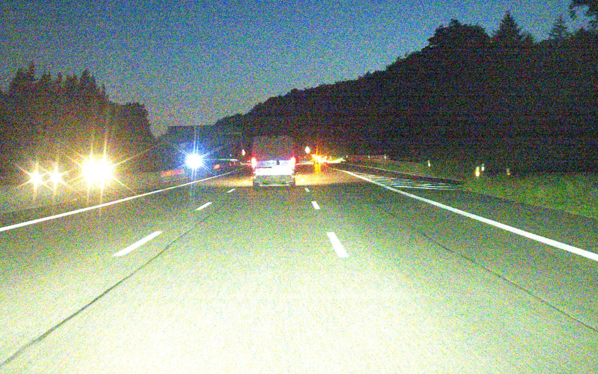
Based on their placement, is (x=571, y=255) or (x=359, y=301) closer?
(x=359, y=301)

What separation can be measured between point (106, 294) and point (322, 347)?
15.1ft

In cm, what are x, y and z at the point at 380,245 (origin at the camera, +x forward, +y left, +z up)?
(2265, -148, -104)

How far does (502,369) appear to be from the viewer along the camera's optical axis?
9513mm

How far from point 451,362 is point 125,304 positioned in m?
4.82

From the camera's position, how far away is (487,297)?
14390 millimetres

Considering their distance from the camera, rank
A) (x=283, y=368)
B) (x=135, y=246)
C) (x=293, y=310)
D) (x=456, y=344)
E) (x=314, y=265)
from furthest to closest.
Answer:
(x=135, y=246) > (x=314, y=265) > (x=293, y=310) > (x=456, y=344) > (x=283, y=368)

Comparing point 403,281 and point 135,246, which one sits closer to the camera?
point 403,281

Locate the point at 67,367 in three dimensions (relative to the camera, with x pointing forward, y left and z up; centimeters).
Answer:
(940, 173, -135)

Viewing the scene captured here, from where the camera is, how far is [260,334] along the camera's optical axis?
11279 millimetres

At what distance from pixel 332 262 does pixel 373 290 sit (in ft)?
12.6

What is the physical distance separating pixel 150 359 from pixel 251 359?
795 millimetres

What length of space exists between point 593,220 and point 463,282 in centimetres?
1492

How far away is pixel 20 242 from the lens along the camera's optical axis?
23076 mm

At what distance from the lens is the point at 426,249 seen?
21.6 m

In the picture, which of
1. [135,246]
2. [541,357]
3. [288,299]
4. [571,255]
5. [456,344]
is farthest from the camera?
[135,246]

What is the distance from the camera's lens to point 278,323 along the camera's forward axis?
1200 centimetres

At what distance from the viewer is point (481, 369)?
9.47 m

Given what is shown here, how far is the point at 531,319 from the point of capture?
12.5m

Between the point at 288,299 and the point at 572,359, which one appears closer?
the point at 572,359

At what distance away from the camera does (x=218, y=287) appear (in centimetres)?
1523

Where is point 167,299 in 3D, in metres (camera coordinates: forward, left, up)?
(13.98, 1.46, -1.24)

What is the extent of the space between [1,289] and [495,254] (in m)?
8.76
